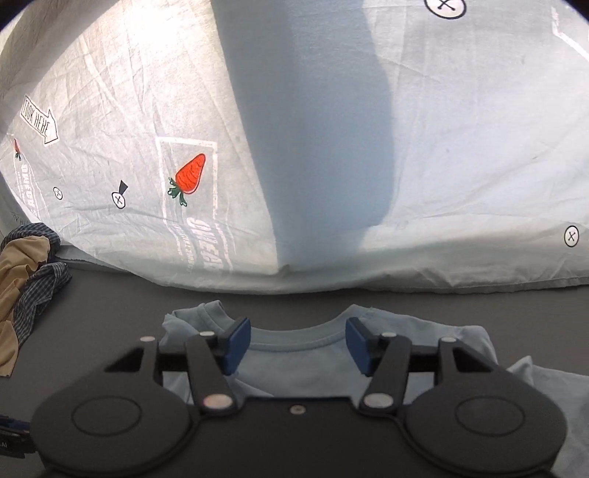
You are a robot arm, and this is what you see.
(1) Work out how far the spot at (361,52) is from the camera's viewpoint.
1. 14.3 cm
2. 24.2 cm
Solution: 1.
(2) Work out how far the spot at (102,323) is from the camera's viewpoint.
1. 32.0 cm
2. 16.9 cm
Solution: 1.
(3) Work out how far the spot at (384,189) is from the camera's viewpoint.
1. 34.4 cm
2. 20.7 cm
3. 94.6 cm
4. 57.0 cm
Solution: 2.
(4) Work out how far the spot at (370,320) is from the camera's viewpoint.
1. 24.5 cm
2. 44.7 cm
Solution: 1.
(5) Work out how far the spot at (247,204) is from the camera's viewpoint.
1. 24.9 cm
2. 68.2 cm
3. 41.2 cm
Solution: 1.
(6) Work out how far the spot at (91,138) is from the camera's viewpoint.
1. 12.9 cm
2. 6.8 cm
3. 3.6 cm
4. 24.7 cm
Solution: 4.
